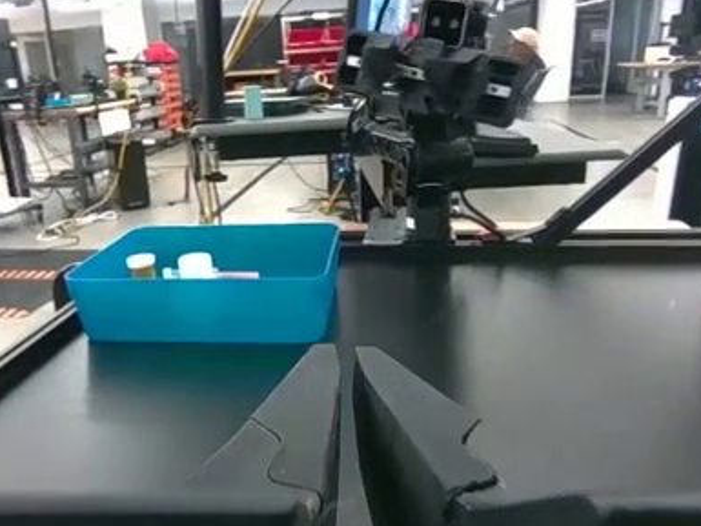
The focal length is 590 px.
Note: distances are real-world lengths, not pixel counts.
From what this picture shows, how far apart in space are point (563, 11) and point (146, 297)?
11.596 feet

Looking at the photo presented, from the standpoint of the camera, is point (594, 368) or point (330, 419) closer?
point (330, 419)

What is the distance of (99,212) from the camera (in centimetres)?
321.4

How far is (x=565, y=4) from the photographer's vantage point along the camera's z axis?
3391mm

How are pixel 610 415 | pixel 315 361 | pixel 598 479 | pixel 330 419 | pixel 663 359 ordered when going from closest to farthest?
pixel 330 419 < pixel 315 361 < pixel 598 479 < pixel 610 415 < pixel 663 359

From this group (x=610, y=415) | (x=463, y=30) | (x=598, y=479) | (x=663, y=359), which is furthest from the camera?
(x=463, y=30)

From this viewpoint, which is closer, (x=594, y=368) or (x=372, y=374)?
(x=372, y=374)

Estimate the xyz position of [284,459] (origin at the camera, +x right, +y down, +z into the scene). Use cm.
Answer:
(-0.7, 2.1, 6.3)

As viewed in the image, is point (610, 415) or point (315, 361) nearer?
point (315, 361)

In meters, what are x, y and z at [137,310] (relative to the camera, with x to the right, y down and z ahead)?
(-0.174, 0.039, 0.467)

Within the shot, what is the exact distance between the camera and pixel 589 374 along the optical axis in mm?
398

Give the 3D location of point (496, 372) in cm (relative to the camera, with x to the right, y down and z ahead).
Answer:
(9.6, 7.3, 40.3)

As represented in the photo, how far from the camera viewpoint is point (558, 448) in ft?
1.10

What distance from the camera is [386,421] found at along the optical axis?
7.9 centimetres

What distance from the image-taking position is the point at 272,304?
17.74 inches

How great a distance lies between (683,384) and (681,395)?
1.4cm

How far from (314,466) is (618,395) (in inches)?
14.24

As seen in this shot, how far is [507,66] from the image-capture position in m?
0.54

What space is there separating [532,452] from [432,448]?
0.961ft

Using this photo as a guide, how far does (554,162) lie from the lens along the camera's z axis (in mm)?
725

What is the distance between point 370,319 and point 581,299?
0.556ft

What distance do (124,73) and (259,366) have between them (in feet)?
11.64

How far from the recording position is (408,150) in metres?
0.65
